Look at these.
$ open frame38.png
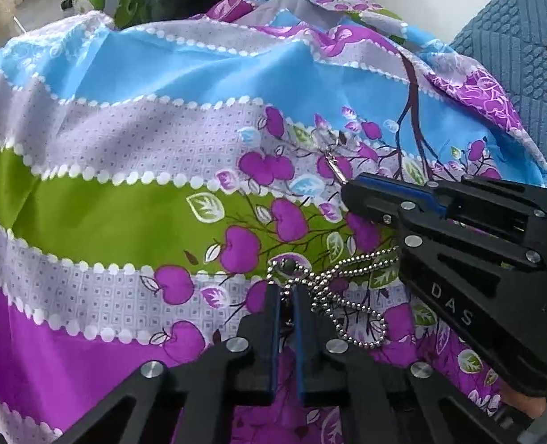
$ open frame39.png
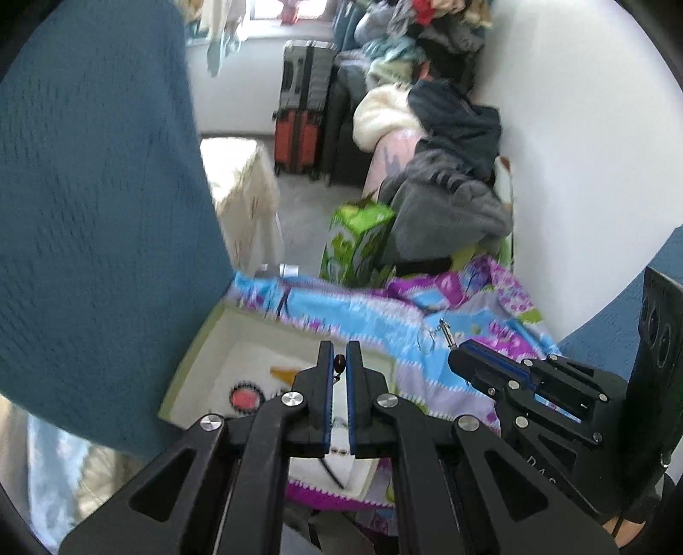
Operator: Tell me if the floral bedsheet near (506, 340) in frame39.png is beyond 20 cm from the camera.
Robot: yes
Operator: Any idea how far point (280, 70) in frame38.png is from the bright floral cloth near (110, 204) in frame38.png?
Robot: The distance of point (280, 70) in frame38.png from the bright floral cloth near (110, 204) in frame38.png is about 13.6 cm.
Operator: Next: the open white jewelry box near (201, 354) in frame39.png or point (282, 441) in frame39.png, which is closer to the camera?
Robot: Depth-wise, of the open white jewelry box near (201, 354) in frame39.png and point (282, 441) in frame39.png, the nearer is point (282, 441) in frame39.png.
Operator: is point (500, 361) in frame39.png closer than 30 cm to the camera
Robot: yes
